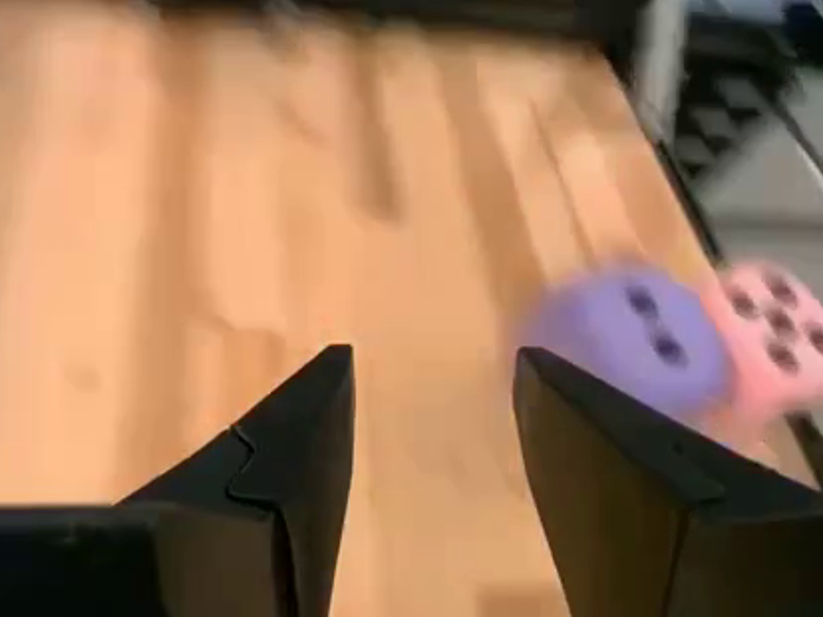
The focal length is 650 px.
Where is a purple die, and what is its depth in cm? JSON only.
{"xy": [623, 321], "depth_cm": 32.7}
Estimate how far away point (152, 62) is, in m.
0.470
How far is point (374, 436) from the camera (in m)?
0.346
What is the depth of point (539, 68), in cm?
57.6
